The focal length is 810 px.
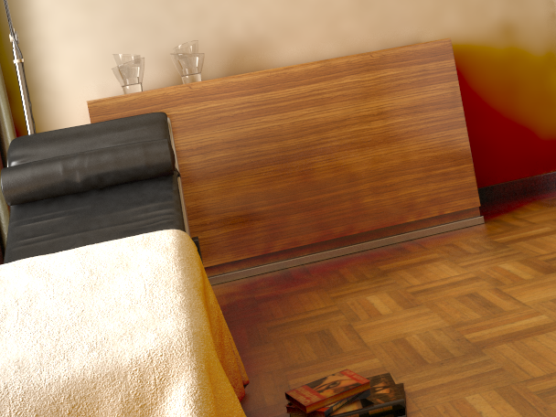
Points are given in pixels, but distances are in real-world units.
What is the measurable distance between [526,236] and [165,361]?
2.22 m

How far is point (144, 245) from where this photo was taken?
1920mm

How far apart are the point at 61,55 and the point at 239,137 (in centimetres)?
100

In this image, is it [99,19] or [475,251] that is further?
[99,19]

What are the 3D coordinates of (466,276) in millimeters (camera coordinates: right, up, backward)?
(695, -251, -2992)

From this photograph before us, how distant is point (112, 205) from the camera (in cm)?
284

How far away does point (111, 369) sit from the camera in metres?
1.58

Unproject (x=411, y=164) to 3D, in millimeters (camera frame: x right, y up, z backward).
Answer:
(622, 202, -3738)

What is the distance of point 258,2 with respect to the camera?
13.1ft

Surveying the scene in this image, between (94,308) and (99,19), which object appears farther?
(99,19)

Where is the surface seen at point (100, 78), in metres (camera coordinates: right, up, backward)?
(-0.86, 0.63, -3.96)

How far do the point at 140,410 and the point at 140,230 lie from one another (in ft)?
3.98

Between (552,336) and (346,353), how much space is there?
23.6 inches

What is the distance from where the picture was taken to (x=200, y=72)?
372cm

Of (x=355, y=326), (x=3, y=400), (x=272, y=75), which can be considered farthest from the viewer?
(x=272, y=75)

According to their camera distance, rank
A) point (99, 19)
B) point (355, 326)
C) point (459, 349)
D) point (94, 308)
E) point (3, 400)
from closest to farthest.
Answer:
point (3, 400) → point (94, 308) → point (459, 349) → point (355, 326) → point (99, 19)

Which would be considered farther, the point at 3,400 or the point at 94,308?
the point at 94,308

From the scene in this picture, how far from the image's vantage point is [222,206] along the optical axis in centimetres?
366

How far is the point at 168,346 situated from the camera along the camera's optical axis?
1.60 m

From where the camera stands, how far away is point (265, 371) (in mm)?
2456

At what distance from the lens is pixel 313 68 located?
11.9ft

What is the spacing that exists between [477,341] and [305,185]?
4.98ft

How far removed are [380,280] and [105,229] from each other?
1082 mm
